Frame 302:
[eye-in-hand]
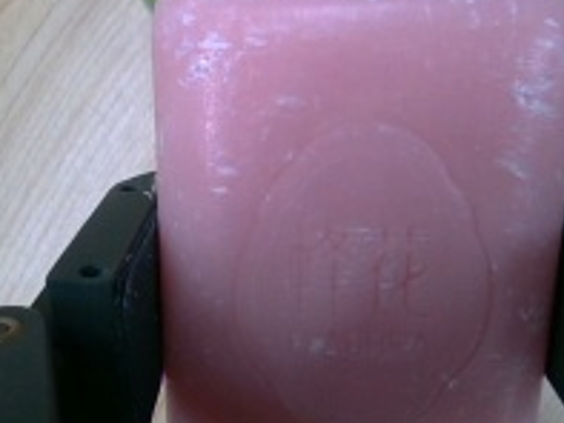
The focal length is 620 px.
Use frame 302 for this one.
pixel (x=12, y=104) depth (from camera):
0.173 m
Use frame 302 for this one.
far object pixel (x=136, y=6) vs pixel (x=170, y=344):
pixel (x=136, y=6)
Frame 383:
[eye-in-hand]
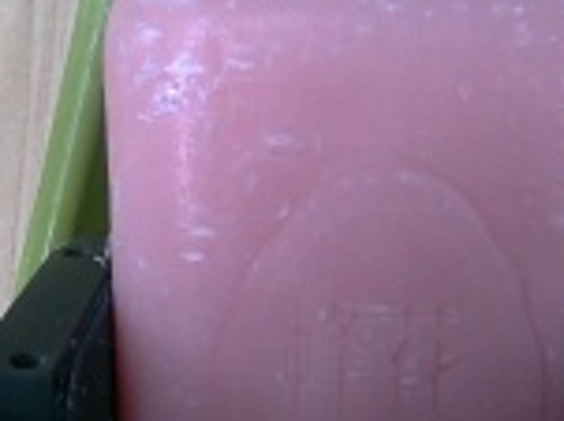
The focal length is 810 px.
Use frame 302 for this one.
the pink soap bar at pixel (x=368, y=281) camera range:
0.074 m
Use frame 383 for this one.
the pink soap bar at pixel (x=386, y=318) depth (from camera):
0.071 m
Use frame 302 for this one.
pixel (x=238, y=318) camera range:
0.076 m
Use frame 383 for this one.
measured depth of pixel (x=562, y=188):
0.070 m
